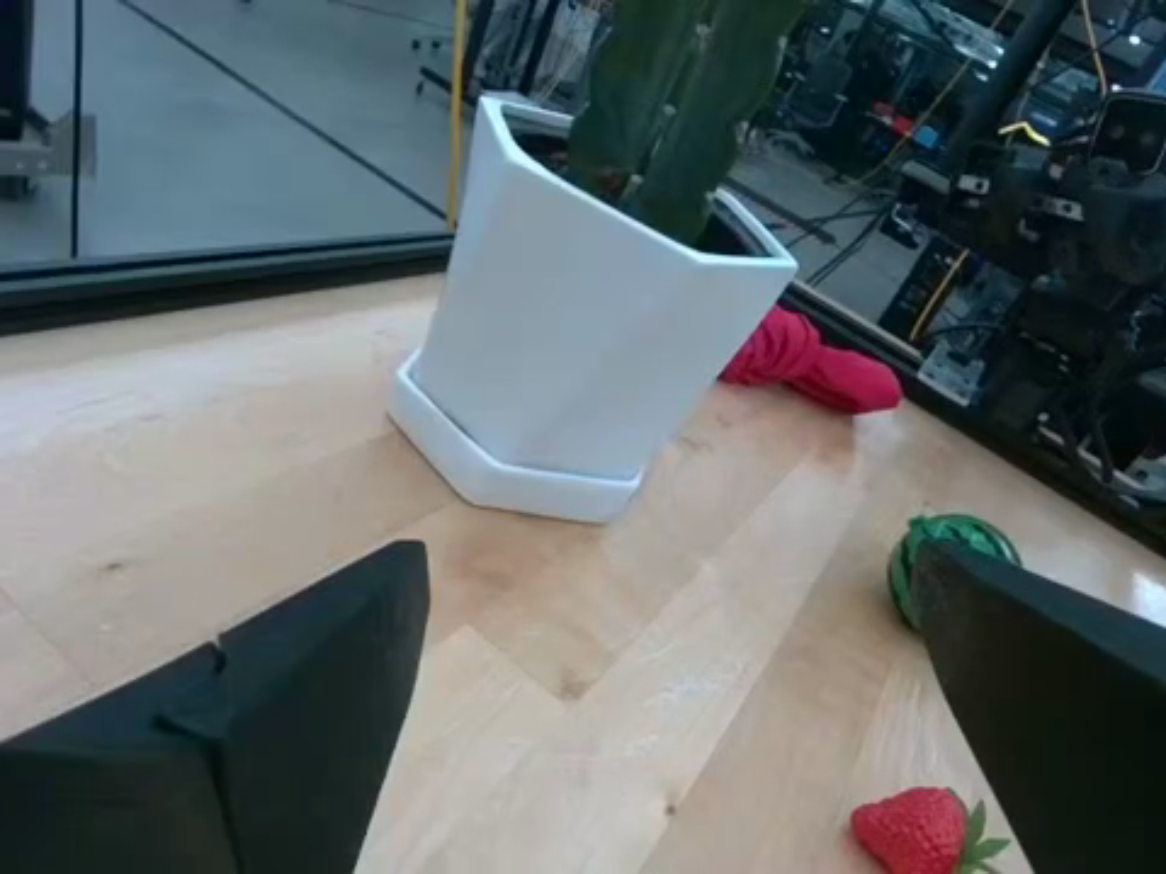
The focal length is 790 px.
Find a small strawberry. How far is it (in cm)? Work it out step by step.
Position in the image: (917, 829)
Endpoints: (853, 830), (982, 830)
Span in pixels = 982 − 853 = 129 px
Actual span ≈ 4.2 cm
Depth = focal length × actual span / span in pixels = 790 × 4.2 / 129 = 25.7 cm
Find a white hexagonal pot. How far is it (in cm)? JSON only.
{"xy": [596, 319], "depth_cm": 28.8}
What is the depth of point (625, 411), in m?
0.322
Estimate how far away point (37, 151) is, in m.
1.998
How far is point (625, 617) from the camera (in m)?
0.317
